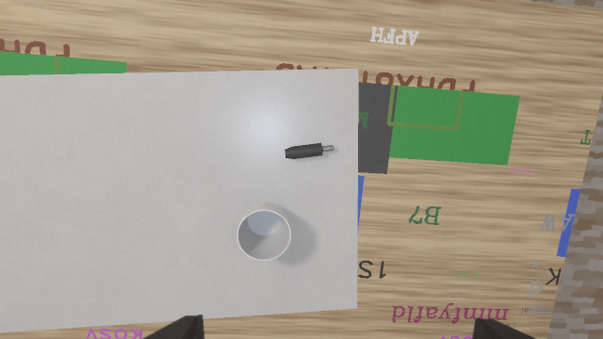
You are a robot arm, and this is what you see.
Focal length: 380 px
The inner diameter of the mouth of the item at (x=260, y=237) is 4.3 cm.
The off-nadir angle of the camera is 12°.
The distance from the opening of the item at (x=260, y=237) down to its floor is 4.0 cm.
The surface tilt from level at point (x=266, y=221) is 0°.
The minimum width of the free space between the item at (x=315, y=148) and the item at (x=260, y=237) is 4.3 cm.
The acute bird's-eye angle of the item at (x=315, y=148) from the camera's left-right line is 7°.
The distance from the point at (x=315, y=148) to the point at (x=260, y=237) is 9.9 cm.
